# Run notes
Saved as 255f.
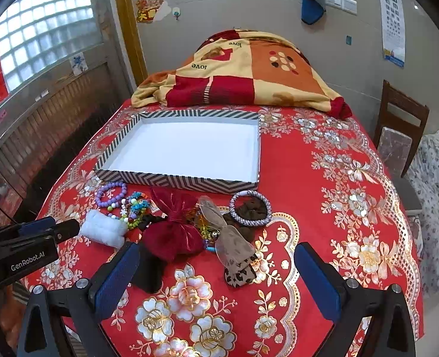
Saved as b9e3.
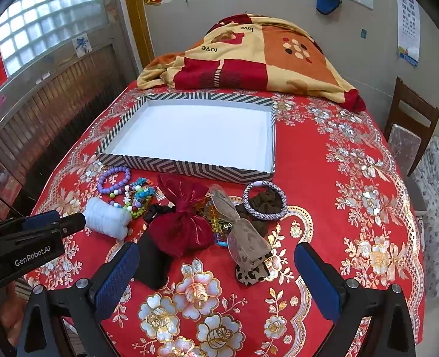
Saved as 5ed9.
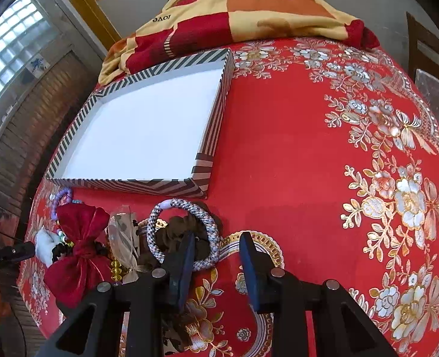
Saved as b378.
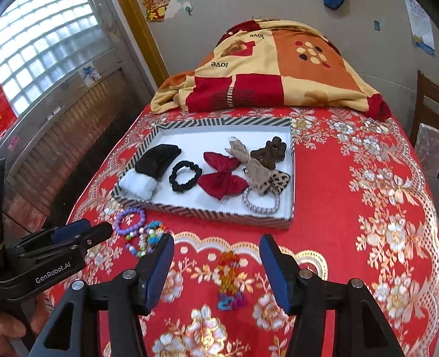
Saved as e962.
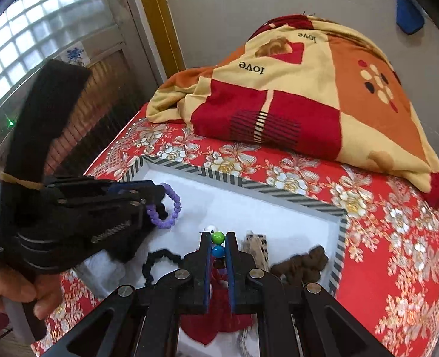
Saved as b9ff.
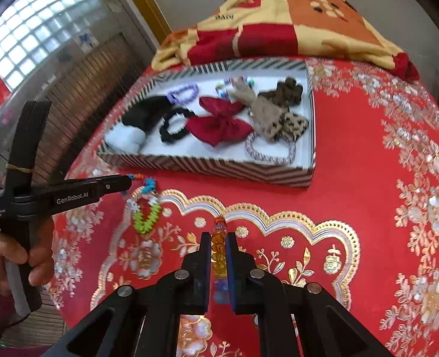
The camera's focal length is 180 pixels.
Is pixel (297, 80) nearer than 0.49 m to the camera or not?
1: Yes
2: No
1
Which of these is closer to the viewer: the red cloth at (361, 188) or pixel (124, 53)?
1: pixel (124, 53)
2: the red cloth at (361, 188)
2
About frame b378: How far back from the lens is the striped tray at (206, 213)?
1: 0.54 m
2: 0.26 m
2
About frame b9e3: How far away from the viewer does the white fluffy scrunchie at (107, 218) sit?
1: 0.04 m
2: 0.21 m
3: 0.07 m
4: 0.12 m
2
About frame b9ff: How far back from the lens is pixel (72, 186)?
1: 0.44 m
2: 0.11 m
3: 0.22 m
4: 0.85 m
2
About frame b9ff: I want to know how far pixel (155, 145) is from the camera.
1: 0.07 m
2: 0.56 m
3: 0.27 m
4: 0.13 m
3
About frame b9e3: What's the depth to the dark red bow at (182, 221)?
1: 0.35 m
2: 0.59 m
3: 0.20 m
3
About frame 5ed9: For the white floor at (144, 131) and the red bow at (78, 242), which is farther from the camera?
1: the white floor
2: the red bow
1
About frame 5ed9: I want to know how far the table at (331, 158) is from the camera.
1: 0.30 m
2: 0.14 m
2
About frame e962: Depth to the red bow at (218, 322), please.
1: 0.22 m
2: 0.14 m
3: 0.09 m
2
